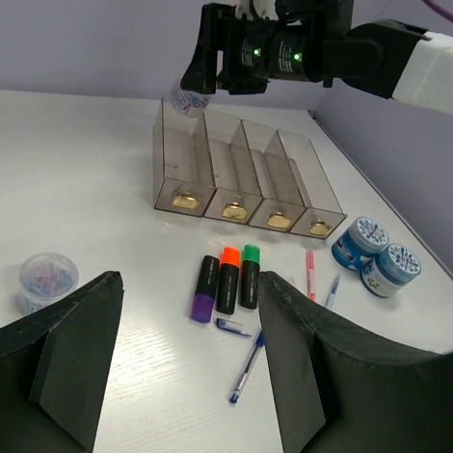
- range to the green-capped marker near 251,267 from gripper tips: 398 mm
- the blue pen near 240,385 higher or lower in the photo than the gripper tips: lower
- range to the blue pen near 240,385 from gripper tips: 325 mm
